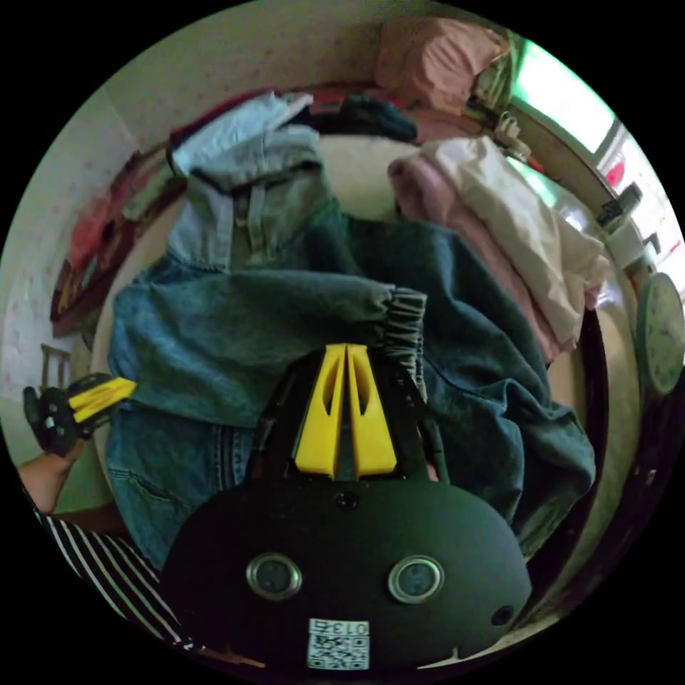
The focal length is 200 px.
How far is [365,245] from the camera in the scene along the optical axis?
210 mm

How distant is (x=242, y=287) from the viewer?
201 millimetres

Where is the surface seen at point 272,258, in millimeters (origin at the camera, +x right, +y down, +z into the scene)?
(-90, -115, 229)

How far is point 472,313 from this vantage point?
166mm

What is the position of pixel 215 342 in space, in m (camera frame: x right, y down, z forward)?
(-0.152, -0.008, 0.208)

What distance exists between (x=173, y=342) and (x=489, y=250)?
0.405 metres

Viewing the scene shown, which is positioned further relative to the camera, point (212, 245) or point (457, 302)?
point (212, 245)

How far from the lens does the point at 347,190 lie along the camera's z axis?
271 mm

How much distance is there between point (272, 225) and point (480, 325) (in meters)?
0.281

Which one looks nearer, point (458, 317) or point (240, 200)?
point (458, 317)

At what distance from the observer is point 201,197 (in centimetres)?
23.5

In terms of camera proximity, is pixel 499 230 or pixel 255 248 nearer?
pixel 499 230

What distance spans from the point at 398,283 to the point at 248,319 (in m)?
0.165

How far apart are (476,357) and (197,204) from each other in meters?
0.474

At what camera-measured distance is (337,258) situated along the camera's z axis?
20.7 centimetres

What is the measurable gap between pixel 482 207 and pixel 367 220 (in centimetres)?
14.8

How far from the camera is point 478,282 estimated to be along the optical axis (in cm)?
16.6

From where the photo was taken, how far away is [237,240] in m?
0.246

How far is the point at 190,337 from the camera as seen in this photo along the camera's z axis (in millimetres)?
209

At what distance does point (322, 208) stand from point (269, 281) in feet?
0.420

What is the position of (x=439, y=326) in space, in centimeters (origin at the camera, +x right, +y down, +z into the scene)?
(9.4, -2.2, 18.1)
